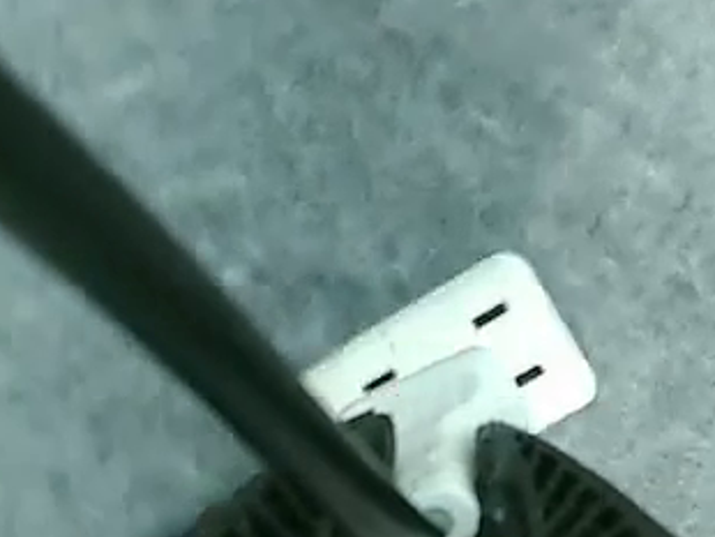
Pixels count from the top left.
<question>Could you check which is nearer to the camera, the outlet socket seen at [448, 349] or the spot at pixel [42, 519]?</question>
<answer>the outlet socket seen at [448, 349]</answer>
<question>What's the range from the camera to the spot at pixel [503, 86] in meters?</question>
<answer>approximately 0.200 meters</answer>
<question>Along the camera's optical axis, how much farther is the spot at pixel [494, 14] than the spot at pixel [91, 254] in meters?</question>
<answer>approximately 0.136 meters</answer>
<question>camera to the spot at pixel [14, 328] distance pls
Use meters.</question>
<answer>approximately 0.207 meters</answer>
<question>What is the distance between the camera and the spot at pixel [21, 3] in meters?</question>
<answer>approximately 0.216 meters</answer>
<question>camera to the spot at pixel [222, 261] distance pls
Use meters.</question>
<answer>approximately 0.203 meters</answer>
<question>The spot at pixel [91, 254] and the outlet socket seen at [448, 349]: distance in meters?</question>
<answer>approximately 0.112 meters</answer>
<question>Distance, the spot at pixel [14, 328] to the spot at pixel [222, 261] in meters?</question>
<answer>approximately 0.040 meters</answer>
